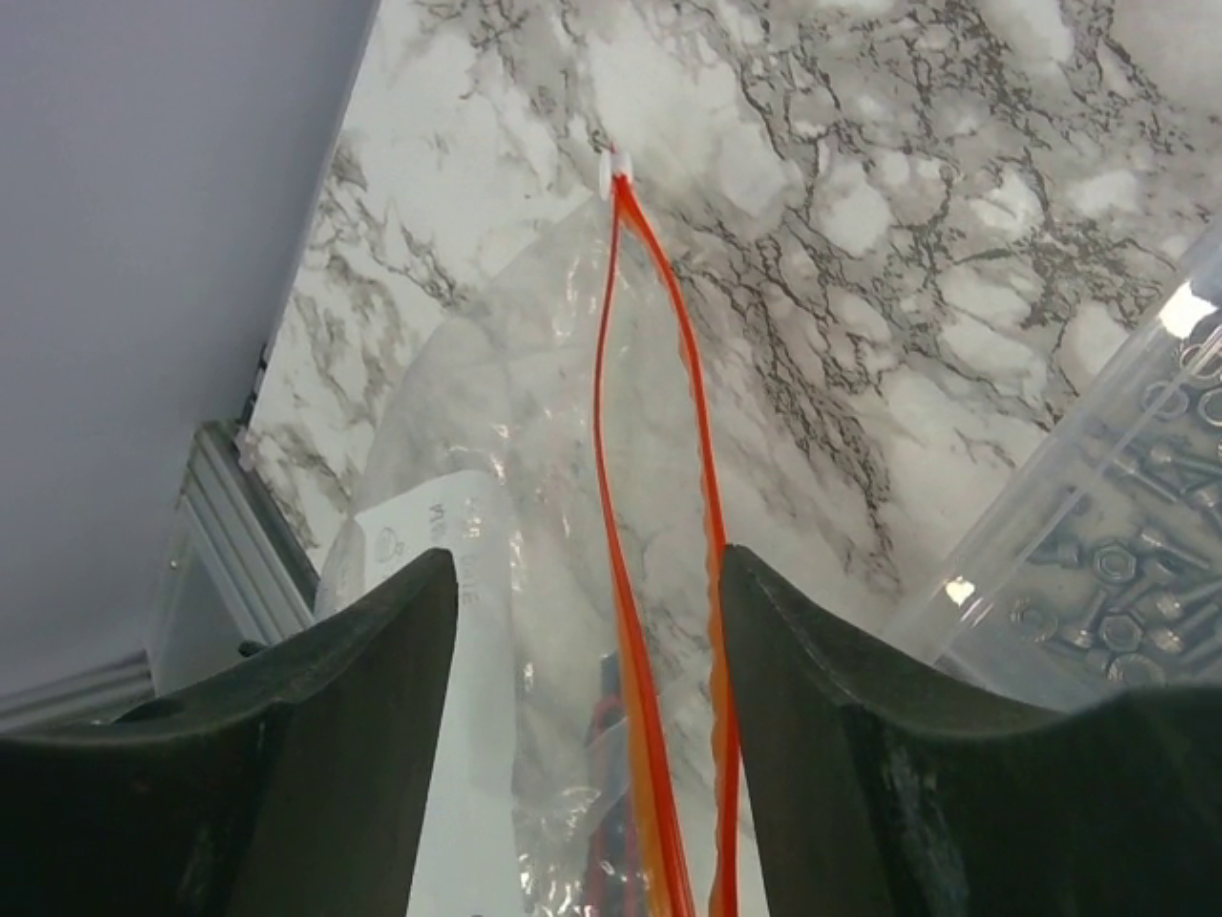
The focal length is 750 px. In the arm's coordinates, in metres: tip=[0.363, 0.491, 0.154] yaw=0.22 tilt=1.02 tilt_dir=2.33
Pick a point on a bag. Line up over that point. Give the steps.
Bag: at (541, 449)
Going straight down, the gripper lands at: (851, 502)
Gap right in the image ≈ -0.146 m
Gap up in the image ≈ 0.015 m
Image right, in the arm's axes = (cos(yaw), sin(yaw)) = (cos(0.22), sin(0.22)) = (0.976, 0.218)
Image up, in the arm's axes = (-sin(yaw), cos(yaw)) = (-0.218, 0.976)
Move = gap right × image right + gap up × image up = -0.146 × (0.976, 0.218) + 0.015 × (-0.218, 0.976) = (-0.146, -0.017) m
Goal = tip + move = (0.363, 0.491) + (-0.146, -0.017) = (0.217, 0.474) m
Distance to move = √((-0.146)² + (-0.017)²) = 0.147 m
Already lined up (within 0.02 m)? 0.147 ≥ 0.02, so no
